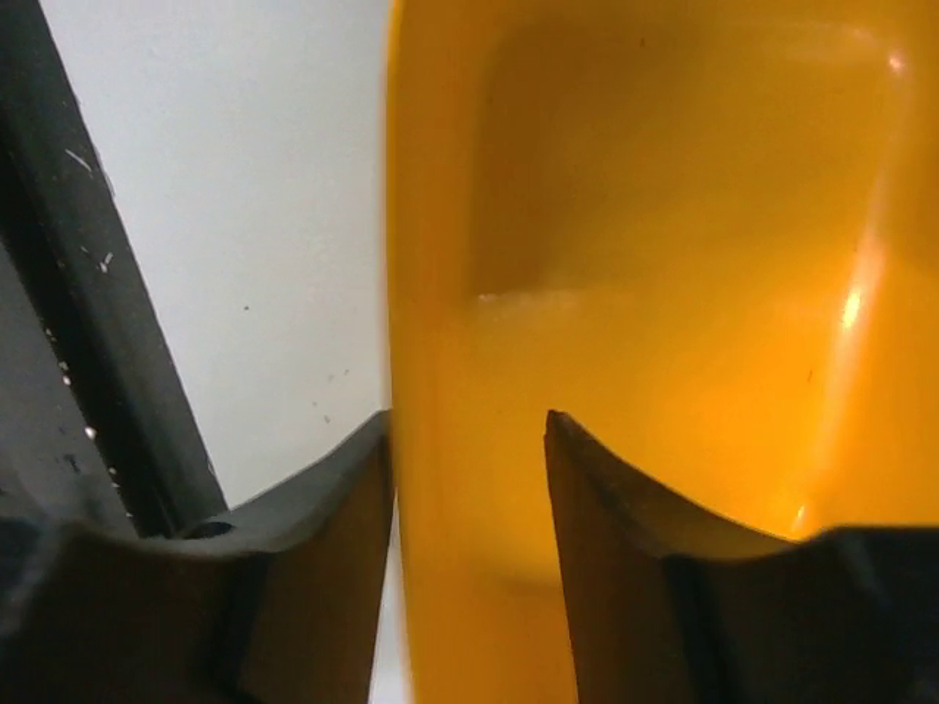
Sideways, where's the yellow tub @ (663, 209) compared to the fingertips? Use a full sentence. Relative to the jaws, the side-to-side position of the yellow tub @ (663, 209) is 7.4cm to the right.
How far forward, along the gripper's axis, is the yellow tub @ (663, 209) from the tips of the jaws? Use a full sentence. Depth-wise, along the approach, the yellow tub @ (663, 209) lies in front of the fingers by 9.6cm.
